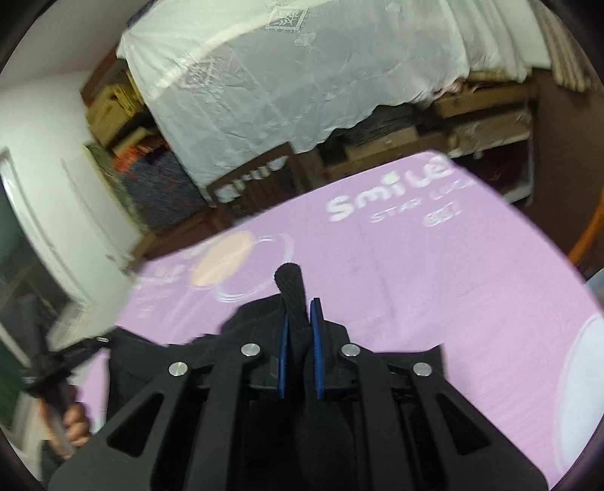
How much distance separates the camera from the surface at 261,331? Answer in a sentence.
The camera is 0.09 m from the surface at 261,331.
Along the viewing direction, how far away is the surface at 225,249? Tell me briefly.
About 0.49 m.
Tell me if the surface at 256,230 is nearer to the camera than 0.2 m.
no
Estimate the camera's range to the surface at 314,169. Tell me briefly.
Roughly 1.06 m.
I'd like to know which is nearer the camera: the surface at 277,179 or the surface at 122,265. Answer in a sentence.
The surface at 277,179 is closer.
